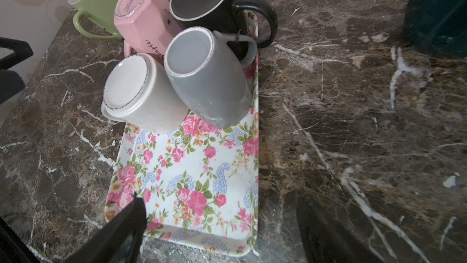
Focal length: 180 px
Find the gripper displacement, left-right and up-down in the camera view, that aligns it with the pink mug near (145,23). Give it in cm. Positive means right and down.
[-8.8, -7.6]
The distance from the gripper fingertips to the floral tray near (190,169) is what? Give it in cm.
14.4
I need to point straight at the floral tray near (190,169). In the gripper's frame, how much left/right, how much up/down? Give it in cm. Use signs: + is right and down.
[-4.0, 8.6]
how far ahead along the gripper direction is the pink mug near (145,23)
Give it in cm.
16.4
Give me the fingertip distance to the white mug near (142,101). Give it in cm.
14.3
